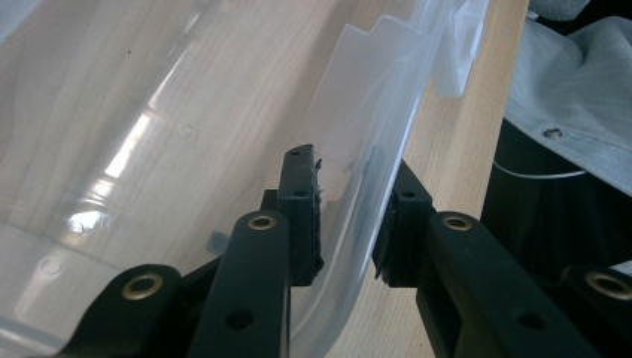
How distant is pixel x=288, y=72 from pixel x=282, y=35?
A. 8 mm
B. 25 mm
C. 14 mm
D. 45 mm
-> B
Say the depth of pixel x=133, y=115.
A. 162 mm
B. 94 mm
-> A
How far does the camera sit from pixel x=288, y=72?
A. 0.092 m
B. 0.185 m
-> B
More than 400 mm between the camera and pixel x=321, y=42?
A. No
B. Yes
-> A
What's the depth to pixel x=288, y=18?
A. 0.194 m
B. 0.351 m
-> A
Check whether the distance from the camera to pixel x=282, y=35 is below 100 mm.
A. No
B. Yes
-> A
